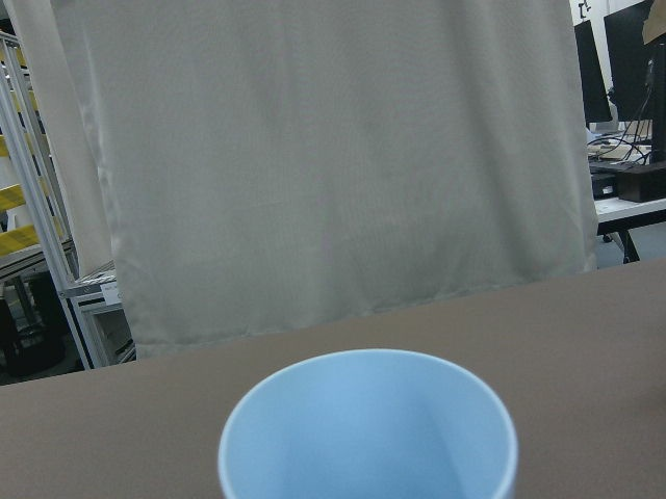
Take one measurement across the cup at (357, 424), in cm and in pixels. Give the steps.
True size ≈ 8.9 cm
Edges: (226, 424), (512, 424)
Size in the image = 512 − 226 = 286 px
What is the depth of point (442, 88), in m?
1.003
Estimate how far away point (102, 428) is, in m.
0.378
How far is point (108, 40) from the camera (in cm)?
97.3
